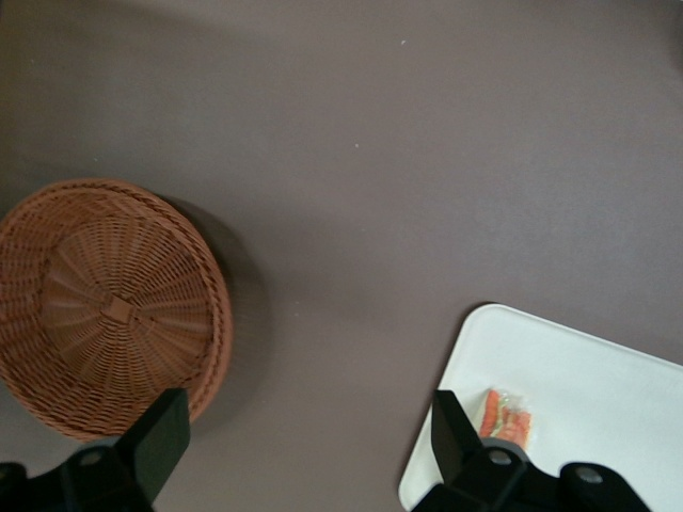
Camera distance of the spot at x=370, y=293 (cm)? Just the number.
45.6
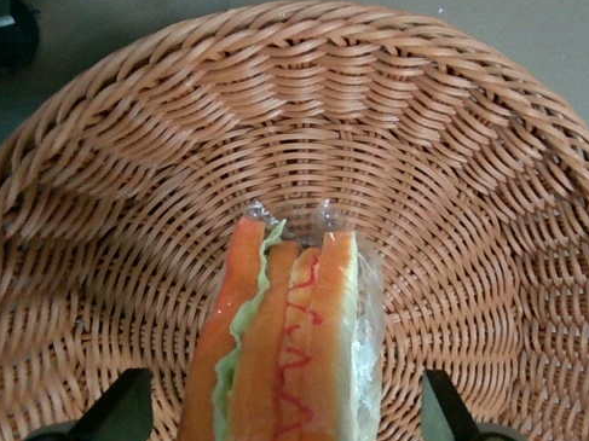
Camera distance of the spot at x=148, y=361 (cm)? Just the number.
21.8
